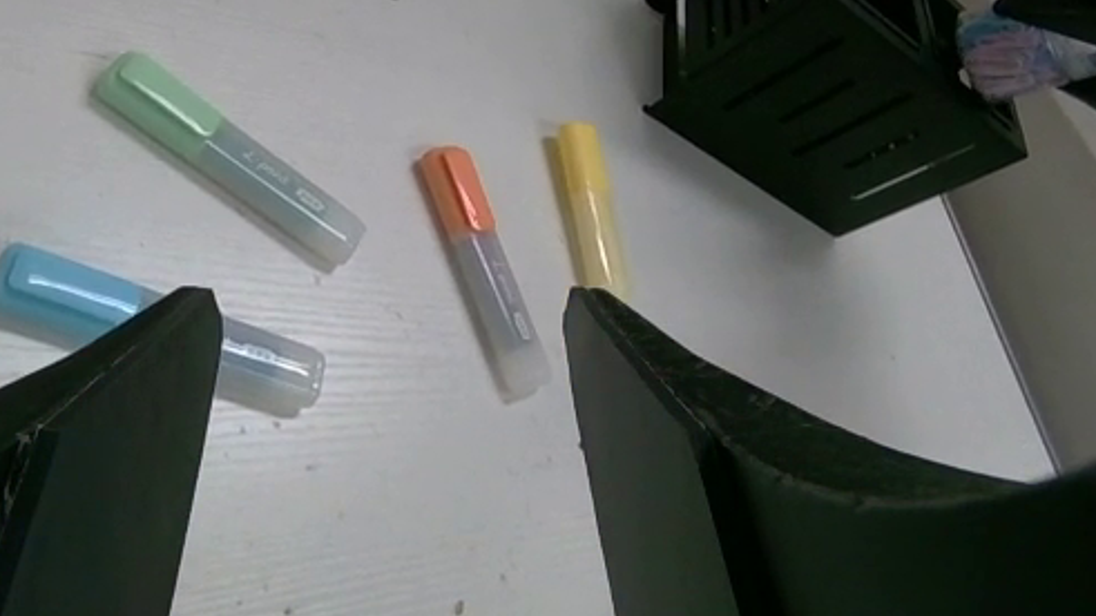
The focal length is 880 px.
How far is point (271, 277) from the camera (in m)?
0.343
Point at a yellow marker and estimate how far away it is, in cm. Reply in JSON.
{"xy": [579, 141], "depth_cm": 46.2}
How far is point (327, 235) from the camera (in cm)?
36.1
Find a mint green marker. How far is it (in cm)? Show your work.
Pixel: (137, 85)
Opposite edges: (109, 68), (354, 251)
Span in the image = √((354 - 109)² + (251 - 68)²) = 306 px
Real span ≈ 11.9 cm
Depth = focal length × real span / span in the image = 880 × 11.9 / 306 = 34.2 cm
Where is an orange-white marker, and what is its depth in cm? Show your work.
Pixel: (449, 172)
Opposite edges: (440, 149), (530, 391)
Span in the image = √((530 - 440)² + (391 - 149)²) = 258 px
Real span ≈ 11.7 cm
Depth = focal length × real span / span in the image = 880 × 11.7 / 258 = 39.9 cm
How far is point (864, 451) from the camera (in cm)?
7.7
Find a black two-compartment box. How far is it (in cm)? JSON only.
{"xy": [811, 52], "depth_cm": 47.8}
